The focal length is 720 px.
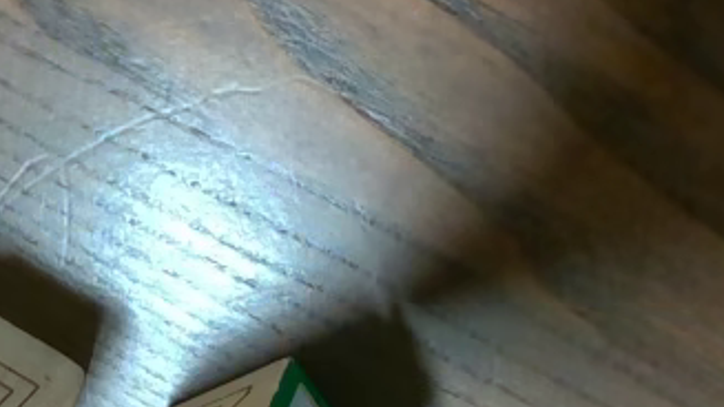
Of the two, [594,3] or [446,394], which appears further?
[446,394]

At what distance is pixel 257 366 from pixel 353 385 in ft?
0.055

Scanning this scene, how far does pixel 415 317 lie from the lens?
114mm

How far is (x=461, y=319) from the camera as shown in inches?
4.44

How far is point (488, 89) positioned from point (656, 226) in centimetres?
3.0

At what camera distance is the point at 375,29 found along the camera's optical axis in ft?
0.330

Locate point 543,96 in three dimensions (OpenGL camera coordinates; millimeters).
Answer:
(23, 14, -101)

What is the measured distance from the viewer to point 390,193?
108 millimetres

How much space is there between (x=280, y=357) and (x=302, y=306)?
0.43 inches

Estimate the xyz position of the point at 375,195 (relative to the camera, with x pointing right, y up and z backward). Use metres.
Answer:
(0.002, 0.001, -0.108)

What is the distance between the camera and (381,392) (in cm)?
12.0

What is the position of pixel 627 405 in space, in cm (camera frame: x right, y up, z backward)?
(4.0, -3.1, -11.4)

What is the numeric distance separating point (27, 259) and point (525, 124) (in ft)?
0.282

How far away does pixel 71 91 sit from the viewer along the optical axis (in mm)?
110

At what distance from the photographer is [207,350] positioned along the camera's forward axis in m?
0.122

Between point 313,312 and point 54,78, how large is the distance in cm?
5.5

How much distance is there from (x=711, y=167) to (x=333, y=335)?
58mm

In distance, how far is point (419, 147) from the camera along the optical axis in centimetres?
10.5

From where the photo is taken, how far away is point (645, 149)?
101 millimetres
